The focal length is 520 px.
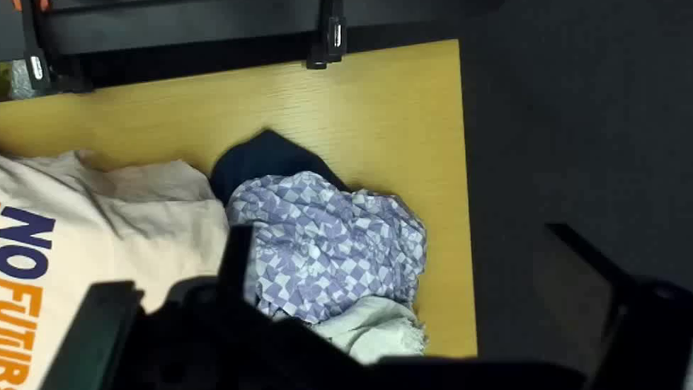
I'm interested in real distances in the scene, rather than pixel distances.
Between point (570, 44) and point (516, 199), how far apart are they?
0.409m

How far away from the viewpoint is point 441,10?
49.9cm

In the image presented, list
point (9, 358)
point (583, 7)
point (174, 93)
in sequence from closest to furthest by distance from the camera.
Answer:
point (9, 358) < point (174, 93) < point (583, 7)

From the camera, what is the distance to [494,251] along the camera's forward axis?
144.8cm

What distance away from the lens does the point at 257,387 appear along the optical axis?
0.093m

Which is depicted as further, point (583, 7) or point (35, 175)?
point (583, 7)

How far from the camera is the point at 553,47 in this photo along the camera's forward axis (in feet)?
4.359

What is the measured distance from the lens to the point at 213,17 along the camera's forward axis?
1.547ft

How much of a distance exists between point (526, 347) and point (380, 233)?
113.1 centimetres

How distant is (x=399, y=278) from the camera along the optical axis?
0.590 metres

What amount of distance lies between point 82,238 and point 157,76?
0.223m

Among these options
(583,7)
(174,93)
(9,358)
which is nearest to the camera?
(9,358)

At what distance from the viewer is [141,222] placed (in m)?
0.456

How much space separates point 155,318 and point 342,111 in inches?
20.58

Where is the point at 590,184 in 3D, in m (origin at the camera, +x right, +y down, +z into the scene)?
(0.644, -0.029, 1.437)

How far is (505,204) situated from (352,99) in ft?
2.997

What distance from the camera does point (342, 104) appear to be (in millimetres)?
616

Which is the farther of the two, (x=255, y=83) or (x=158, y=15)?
(x=255, y=83)

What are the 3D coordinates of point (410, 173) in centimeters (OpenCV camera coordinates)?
(7.8, -2.7, 65.0)

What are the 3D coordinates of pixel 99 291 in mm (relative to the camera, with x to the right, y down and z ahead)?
(-53, 21, 109)

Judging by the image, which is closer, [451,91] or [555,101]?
[451,91]

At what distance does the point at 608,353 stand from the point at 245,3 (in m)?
0.451

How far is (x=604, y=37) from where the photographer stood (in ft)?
4.419
